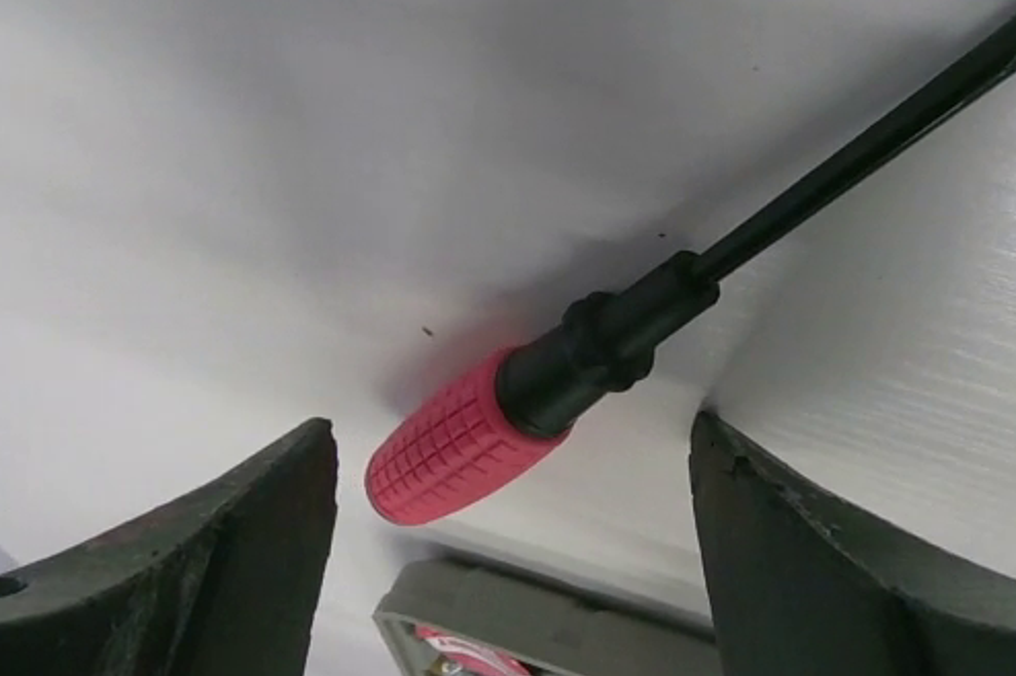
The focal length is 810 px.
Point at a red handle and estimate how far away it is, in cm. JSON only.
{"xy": [465, 434], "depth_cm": 14.4}
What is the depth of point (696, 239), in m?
0.114
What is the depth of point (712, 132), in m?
0.100
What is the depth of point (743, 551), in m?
0.112
